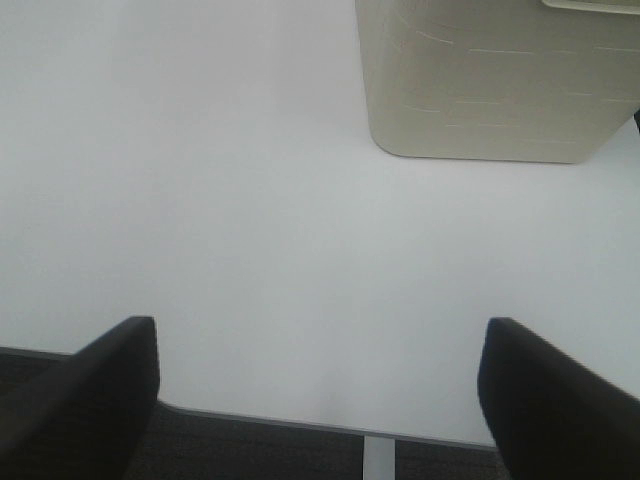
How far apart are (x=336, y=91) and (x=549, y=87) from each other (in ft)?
0.67

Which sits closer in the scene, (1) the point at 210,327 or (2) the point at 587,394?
(2) the point at 587,394

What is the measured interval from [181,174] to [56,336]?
0.522ft

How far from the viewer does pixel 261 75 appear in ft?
1.66

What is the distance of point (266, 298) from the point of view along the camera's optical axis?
1.224ft

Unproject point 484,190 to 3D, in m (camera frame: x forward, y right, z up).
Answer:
(0.443, 0.145, 0.029)

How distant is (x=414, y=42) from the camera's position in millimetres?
339

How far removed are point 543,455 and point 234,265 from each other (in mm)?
313

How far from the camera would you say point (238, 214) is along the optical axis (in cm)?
41.3

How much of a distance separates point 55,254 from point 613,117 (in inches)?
17.58

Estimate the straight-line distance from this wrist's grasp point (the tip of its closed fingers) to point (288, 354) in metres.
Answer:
0.24

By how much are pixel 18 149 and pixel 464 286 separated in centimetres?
38.8

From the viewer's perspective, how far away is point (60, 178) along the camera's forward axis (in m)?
0.42

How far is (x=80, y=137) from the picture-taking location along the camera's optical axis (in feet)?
1.45

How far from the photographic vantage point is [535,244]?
0.41 m

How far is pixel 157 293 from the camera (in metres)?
0.37

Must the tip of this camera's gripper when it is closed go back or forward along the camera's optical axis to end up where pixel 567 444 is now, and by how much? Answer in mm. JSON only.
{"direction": "back", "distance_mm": 35}

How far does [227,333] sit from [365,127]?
0.23 m

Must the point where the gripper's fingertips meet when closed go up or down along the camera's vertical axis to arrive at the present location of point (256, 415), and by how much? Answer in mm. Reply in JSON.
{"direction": "down", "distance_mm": 94}

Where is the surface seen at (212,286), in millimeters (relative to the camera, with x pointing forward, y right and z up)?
(376, -81, -48)

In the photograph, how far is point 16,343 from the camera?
343mm

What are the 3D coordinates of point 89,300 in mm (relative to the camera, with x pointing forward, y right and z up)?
(362, -166, -56)

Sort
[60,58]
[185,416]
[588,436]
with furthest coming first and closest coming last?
[60,58]
[185,416]
[588,436]

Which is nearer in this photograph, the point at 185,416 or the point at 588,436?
the point at 588,436

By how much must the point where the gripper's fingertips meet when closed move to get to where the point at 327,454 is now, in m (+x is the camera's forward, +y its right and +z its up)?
(0.207, 0.005, -0.119)

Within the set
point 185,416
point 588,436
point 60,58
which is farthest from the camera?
point 60,58

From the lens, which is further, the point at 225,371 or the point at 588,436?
the point at 225,371
